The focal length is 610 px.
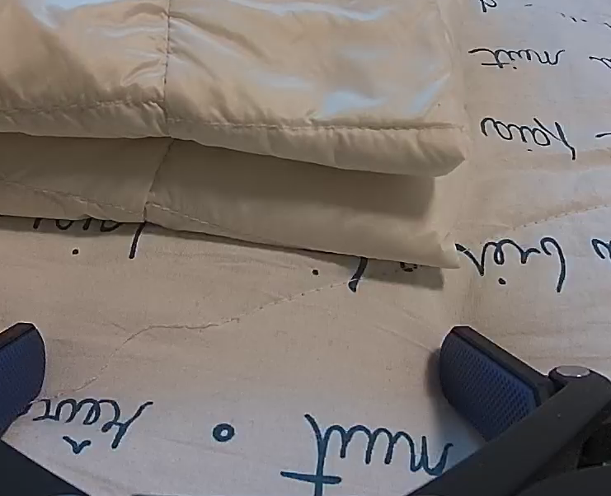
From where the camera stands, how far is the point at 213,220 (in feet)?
0.511

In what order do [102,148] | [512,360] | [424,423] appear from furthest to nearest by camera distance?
1. [102,148]
2. [424,423]
3. [512,360]

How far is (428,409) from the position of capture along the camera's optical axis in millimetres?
129

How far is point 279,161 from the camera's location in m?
0.149

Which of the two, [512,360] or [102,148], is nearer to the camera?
[512,360]

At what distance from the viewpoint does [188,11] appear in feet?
0.477

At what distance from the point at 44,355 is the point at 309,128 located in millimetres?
79

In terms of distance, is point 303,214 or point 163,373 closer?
point 163,373

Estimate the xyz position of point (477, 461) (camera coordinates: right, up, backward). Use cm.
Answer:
(2.1, -2.6, -7.0)

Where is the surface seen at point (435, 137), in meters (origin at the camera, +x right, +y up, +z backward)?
(0.030, 0.025, -0.138)

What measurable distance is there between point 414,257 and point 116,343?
7.5cm

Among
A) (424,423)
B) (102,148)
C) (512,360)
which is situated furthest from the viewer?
(102,148)

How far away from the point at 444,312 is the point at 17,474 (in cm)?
11.2

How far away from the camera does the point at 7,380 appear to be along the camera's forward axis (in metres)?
0.107

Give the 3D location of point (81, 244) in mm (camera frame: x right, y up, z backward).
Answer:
(-61, 0, -160)

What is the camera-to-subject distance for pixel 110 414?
12.2 cm

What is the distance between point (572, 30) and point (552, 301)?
21.8cm

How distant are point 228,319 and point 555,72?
205 mm

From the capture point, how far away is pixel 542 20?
31.4cm

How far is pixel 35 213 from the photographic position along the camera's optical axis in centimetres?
15.9

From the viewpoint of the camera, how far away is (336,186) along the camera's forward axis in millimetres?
151

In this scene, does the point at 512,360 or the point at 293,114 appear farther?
the point at 293,114

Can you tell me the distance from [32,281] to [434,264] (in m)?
0.103
